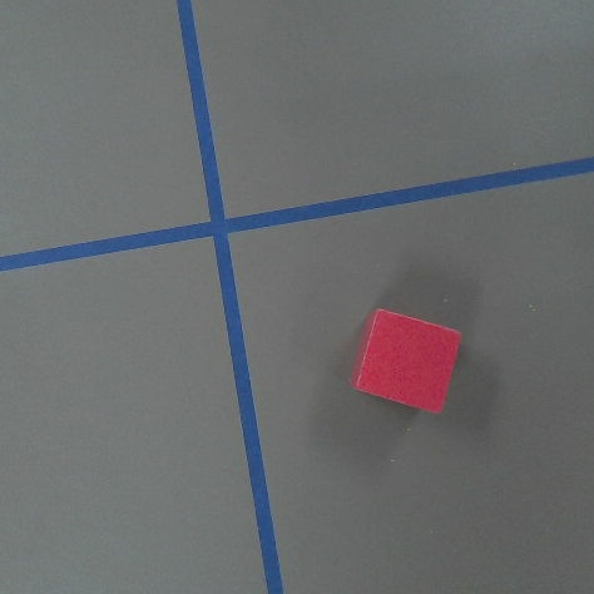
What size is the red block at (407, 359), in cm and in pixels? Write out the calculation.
Actual span ≈ 5.3 cm
Edges: (361, 347), (451, 372)
Span in the image = √((451 - 361)² + (372 - 347)²) = 93 px
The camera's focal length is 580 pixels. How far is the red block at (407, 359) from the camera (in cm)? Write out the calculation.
Depth = focal length × actual span / span in the image = 580 × 5.3 / 93 = 33.1 cm
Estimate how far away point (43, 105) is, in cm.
41.3
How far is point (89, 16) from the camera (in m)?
0.42
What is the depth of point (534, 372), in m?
0.38
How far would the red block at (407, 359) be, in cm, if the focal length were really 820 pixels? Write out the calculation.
Depth = focal length × actual span / span in the image = 820 × 5.3 / 93 = 46.7 cm
